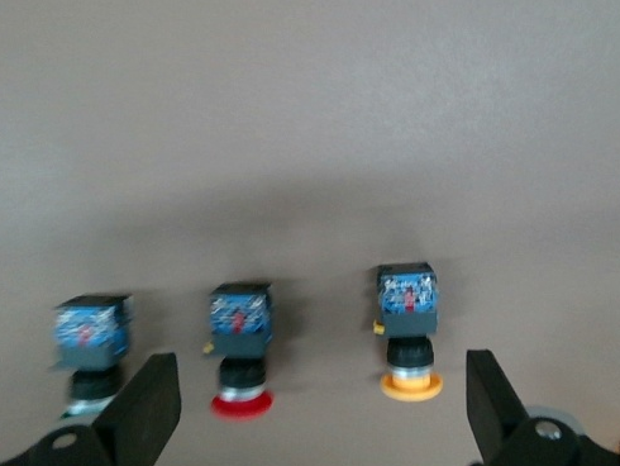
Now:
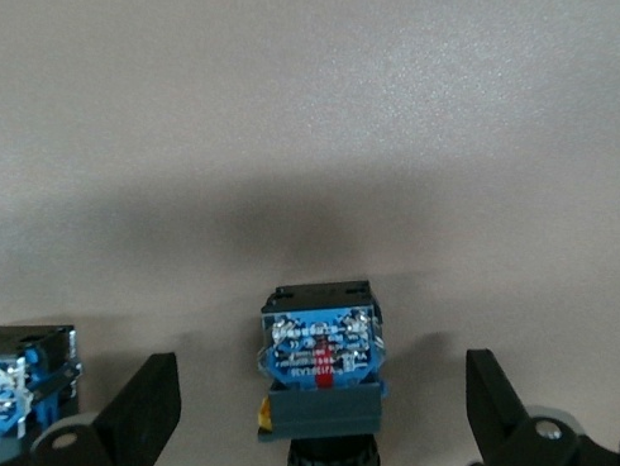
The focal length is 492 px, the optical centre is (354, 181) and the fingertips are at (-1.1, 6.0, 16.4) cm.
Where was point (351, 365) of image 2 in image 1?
[423, 301]
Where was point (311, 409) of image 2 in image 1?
[403, 322]
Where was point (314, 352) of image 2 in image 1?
[405, 295]
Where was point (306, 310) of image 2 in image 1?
[401, 275]
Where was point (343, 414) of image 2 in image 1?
[417, 325]
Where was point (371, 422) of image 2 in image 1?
[431, 329]
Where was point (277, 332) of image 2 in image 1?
[387, 285]
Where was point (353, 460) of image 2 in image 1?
[421, 348]
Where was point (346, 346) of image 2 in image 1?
[420, 292]
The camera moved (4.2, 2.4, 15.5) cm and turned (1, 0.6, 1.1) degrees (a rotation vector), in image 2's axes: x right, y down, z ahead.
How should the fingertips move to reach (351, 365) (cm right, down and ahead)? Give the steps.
Match in image 1: (423, 301)
Lens distortion: small
With the camera's turn undone = (423, 301) rotated by (-1, -0.6, -1.1) degrees = (420, 309)
Disparity in x = 420 - 351 = 69 px
Pixels from centre = 420 - 354 = 66 px
Depth = (focal length * move right - pixels from centre * move ahead) / disparity = (492 * 4.2 - 66 * 15.5) / 69 = (2066.4 - 1023) / 69 = 1043.4 / 69 = 15.1 cm
Right of the camera = (x - centre x) * depth / focal length = (351 - 354) * 15.1 / 492 = -0.1 cm
Down from the camera = (y - centre y) * depth / focal length = (365 - 181) * 15.1 / 492 = 5.6 cm
From the fingertips = (right, down, depth) - fingertips = (-0.1, 5.6, 15.1) - (-1.1, 6.0, 16.4) = (1.0, -0.4, -1.3) cm
Between the fingers? yes
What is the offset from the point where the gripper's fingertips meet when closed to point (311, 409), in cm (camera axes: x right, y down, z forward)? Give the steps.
Match in image 1: (403, 322)
Lens distortion: small
With the camera's turn undone = (403, 322) rotated by (-1, -0.6, -1.1) degrees = (401, 330)
Disparity in x = 401 - 311 = 90 px
Pixels from centre = 401 - 354 = 47 px
Depth = (focal length * move right - pixels from centre * move ahead) / disparity = (492 * 4.2 - 47 * 15.5) / 90 = (2066.4 - 728.5) / 90 = 1337.9 / 90 = 14.9 cm
Right of the camera = (x - centre x) * depth / focal length = (311 - 354) * 14.9 / 492 = -1.3 cm
Down from the camera = (y - centre y) * depth / focal length = (409 - 181) * 14.9 / 492 = 6.9 cm
From the fingertips = (right, down, depth) - fingertips = (-1.3, 6.9, 14.9) - (-1.1, 6.0, 16.4) = (-0.2, 0.9, -1.5) cm
Between the fingers? yes
